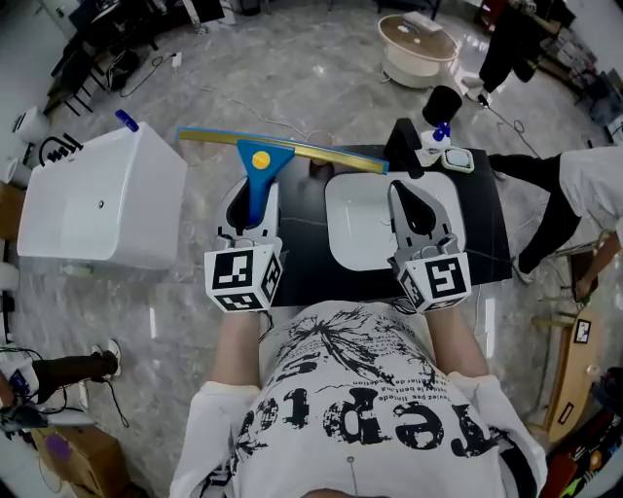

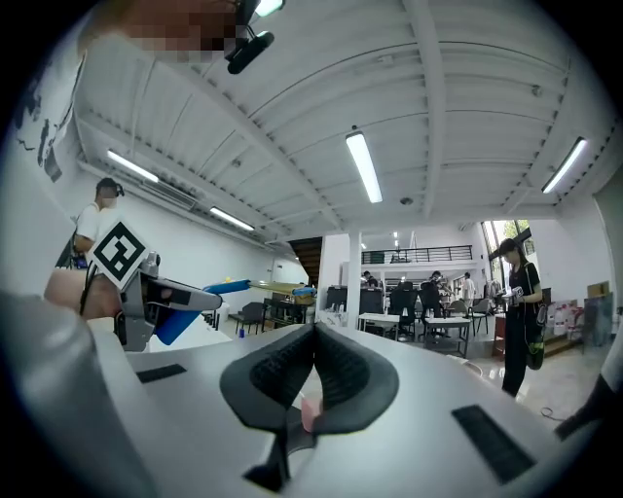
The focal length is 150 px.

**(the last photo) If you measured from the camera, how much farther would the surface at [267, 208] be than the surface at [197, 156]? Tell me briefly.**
Roughly 1.71 meters.

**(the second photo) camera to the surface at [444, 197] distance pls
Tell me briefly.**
I'd say 2.34 meters.

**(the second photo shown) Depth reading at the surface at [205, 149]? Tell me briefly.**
Approximately 1.88 meters.

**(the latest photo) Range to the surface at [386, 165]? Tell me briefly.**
It's roughly 2.01 meters from the lens.

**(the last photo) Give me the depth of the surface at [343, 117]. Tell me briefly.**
Maybe 1.41 meters.

